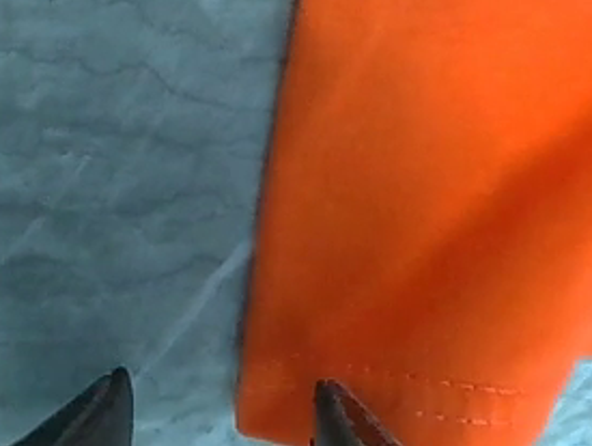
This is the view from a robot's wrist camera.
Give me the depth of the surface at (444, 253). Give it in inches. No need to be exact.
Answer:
6 inches
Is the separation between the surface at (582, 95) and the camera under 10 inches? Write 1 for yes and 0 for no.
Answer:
1
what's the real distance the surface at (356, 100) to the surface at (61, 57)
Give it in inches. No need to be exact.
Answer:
2 inches
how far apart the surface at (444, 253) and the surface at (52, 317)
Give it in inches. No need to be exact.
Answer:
3 inches
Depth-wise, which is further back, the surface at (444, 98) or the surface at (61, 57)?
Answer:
the surface at (444, 98)
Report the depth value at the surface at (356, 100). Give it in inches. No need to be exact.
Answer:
5 inches
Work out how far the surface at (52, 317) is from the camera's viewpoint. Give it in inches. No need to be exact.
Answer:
5 inches
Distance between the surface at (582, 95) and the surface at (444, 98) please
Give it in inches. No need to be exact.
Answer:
1 inch
